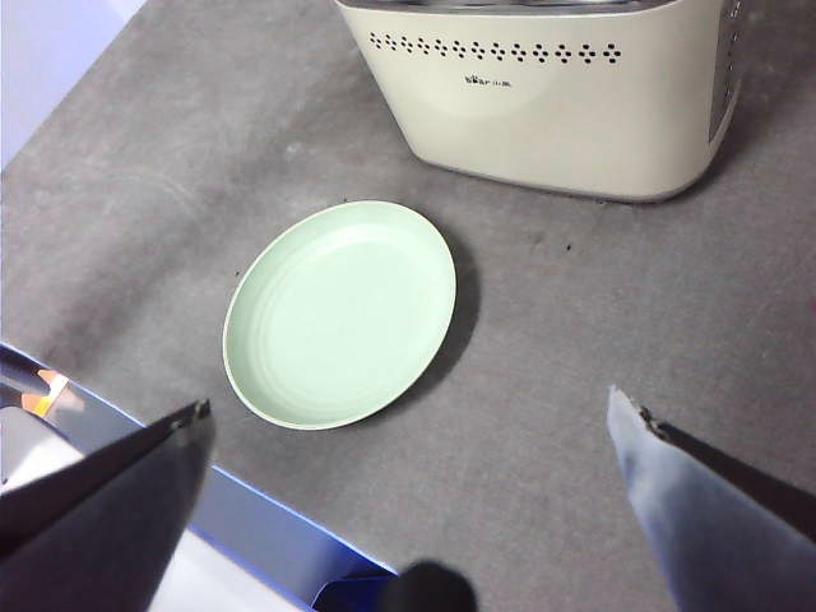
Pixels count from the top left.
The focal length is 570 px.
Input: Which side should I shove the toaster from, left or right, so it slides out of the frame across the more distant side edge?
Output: right
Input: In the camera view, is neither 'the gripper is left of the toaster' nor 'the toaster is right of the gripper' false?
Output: yes
